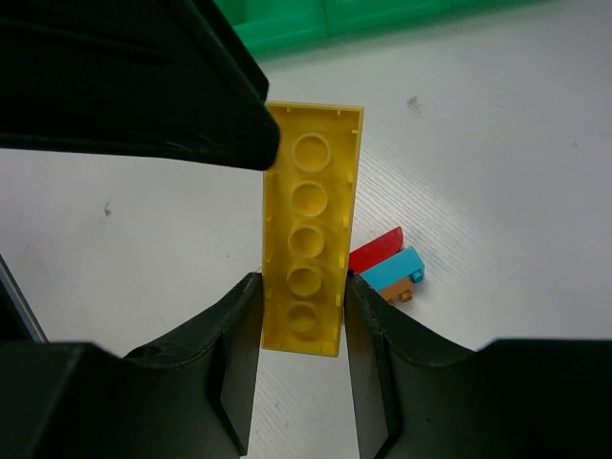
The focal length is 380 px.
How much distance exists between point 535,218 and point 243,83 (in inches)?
11.64

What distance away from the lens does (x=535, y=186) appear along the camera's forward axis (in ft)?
1.021

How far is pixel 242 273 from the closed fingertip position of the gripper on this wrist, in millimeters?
222

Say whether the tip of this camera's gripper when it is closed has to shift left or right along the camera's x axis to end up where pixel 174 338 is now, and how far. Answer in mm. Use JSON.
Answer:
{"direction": "left", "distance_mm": 29}

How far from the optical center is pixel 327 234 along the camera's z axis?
0.430 feet

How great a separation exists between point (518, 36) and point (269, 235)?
14.28 inches

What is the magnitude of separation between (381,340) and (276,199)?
0.216 ft

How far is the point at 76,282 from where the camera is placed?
0.415 metres

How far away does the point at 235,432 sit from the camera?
9.1cm

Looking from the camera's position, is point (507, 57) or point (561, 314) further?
point (507, 57)

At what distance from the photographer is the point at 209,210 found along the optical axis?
0.394 m

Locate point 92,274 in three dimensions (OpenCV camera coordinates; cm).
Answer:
(-23.2, 5.2, 41.3)

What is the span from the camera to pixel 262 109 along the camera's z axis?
0.095 meters

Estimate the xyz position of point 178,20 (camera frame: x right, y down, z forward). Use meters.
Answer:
(-0.027, -0.045, 0.080)

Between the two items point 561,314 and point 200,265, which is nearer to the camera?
point 561,314

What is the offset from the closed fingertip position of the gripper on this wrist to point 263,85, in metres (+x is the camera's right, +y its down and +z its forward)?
(-0.017, -0.082, 0.013)

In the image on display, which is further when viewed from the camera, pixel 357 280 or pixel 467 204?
pixel 467 204

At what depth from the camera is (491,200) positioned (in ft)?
1.041

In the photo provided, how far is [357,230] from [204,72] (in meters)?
0.269

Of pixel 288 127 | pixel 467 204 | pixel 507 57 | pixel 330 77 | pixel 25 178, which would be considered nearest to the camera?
pixel 288 127

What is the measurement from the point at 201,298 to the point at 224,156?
0.293 m

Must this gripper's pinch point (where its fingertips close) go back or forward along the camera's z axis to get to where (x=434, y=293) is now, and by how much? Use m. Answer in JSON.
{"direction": "forward", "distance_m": 0.159}

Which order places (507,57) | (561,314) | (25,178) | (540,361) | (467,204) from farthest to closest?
(25,178), (507,57), (467,204), (561,314), (540,361)

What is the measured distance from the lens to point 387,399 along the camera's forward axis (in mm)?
65

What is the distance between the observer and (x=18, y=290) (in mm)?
437

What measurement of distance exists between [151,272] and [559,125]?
40.8cm

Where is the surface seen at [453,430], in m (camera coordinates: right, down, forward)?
(0.018, 0.024, 0.044)
